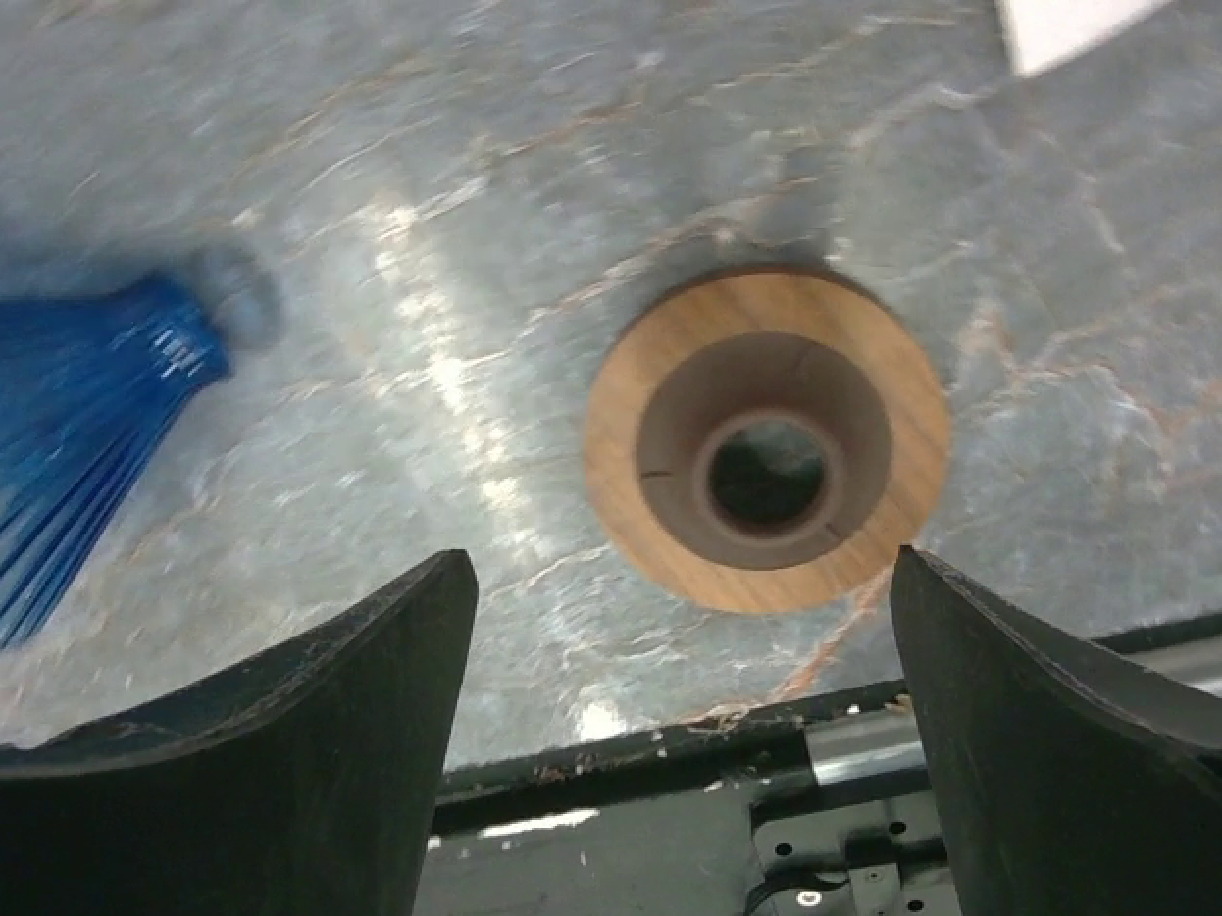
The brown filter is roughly 9.7 centimeters across.
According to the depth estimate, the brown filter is 21.2 centimeters from the camera.
